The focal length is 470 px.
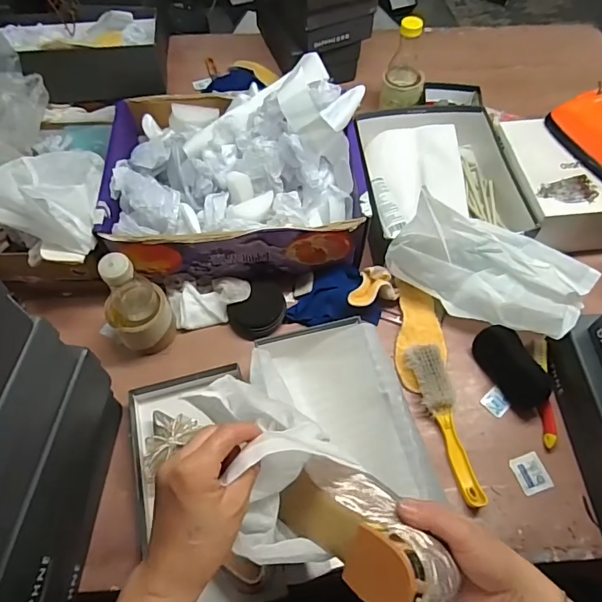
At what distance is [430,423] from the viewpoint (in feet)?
2.205

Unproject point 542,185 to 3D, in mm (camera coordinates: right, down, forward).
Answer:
(391, -187, 757)

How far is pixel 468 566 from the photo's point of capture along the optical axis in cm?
36.8

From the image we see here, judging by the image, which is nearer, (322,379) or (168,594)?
(168,594)

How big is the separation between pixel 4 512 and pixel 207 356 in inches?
13.11

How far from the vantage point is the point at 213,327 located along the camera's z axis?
29.85 inches

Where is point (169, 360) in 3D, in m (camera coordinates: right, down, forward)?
(-0.203, 0.092, 0.719)

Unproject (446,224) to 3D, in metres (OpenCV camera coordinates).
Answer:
(0.219, -0.115, 0.703)

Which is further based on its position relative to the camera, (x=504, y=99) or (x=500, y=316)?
(x=504, y=99)

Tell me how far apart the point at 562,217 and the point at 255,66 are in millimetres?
714

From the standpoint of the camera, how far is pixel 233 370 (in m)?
0.686

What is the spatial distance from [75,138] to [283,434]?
2.451 ft

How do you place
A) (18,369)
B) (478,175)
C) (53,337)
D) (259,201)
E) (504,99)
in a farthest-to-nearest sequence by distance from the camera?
(504,99)
(478,175)
(259,201)
(53,337)
(18,369)

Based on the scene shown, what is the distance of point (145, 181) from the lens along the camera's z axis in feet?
2.418

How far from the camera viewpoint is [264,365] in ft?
2.093

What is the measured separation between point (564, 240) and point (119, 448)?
771mm

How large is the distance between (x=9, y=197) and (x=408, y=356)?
624 millimetres

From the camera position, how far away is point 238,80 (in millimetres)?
1041

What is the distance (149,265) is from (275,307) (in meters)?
0.214

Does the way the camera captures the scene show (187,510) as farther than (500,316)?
No

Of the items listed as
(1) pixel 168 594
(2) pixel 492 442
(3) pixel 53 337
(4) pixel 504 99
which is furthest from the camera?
(4) pixel 504 99

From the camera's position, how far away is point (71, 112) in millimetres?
840

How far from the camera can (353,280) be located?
742 mm
